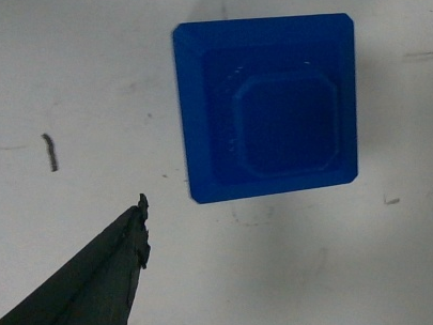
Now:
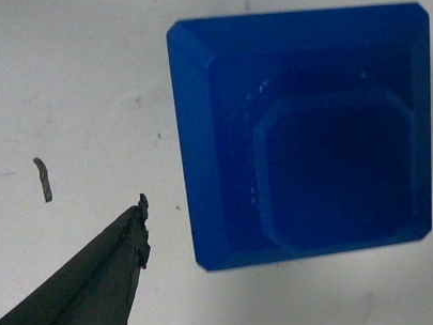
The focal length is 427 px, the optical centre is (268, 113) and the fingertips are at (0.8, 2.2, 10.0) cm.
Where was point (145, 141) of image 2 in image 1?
[138, 120]
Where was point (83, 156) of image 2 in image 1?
[86, 132]
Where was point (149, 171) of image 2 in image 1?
[141, 145]
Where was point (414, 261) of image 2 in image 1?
[360, 221]
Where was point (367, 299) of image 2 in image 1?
[322, 254]
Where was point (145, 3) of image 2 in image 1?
[139, 6]
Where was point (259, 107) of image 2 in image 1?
[236, 83]
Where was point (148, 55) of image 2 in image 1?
[140, 48]
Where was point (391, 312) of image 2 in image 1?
[342, 265]
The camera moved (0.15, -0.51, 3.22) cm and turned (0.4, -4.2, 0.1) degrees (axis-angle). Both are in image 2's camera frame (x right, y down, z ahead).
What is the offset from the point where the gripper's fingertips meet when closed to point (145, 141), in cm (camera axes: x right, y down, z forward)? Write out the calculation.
In image 1: (138, 120)
Lens distortion: small
With the camera's turn undone = (138, 120) rotated by (-0.4, 4.2, -0.1) degrees = (172, 123)
Disparity in x = 172 - 145 = 27 px
Pixels from centre = 172 - 268 = -96 px
Depth = (focal length * move right - pixels from centre * move ahead) / disparity = (427 * 0.15 - (-96) * 3.22) / 27 = (64.05 - (-309.12)) / 27 = 373.17 / 27 = 13.8 cm
Right of the camera = (x - centre x) * depth / focal length = (145 - 268) * 13.8 / 427 = -4.0 cm
Down from the camera = (y - centre y) * depth / focal length = (141 - 113) * 13.8 / 427 = 0.9 cm
From the fingertips = (right, down, depth) - fingertips = (-4.0, 0.9, 13.8) - (0.8, 2.2, 10.0) = (-4.8, -1.3, 3.8) cm
Would the fingertips close on that exact spot? no
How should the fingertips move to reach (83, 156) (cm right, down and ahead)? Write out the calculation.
In image 1: (86, 132)
Lens distortion: small
With the camera's turn undone = (86, 132) rotated by (-0.4, 4.2, -0.1) degrees = (122, 135)
Disparity in x = 122 - 83 = 39 px
Pixels from centre = 122 - 268 = -146 px
Depth = (focal length * move right - pixels from centre * move ahead) / disparity = (427 * 0.15 - (-146) * 3.22) / 39 = (64.05 - (-470.12)) / 39 = 534.17 / 39 = 13.7 cm
Right of the camera = (x - centre x) * depth / focal length = (83 - 268) * 13.7 / 427 = -5.9 cm
Down from the camera = (y - centre y) * depth / focal length = (156 - 113) * 13.7 / 427 = 1.4 cm
From the fingertips = (right, down, depth) - fingertips = (-5.9, 1.4, 13.7) - (0.8, 2.2, 10.0) = (-6.7, -0.8, 3.7) cm
Would the fingertips close on that exact spot? no
